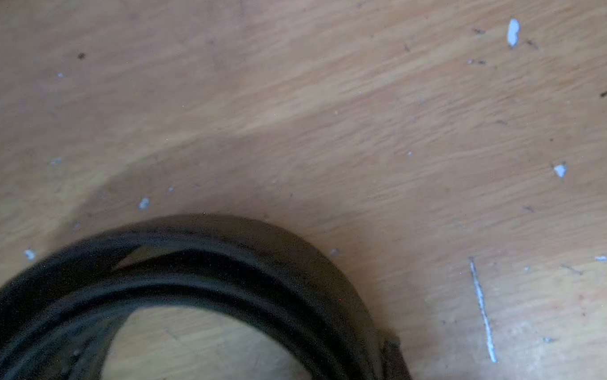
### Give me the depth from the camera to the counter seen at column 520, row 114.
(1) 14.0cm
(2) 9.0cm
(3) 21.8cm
(2)

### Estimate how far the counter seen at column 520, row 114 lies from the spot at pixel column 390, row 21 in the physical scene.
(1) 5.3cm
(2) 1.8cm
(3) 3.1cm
(1)

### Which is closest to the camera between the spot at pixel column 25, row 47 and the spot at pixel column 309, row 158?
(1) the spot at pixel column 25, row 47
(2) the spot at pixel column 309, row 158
(2)

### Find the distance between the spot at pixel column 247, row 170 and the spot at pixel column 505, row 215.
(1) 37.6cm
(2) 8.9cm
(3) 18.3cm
(2)

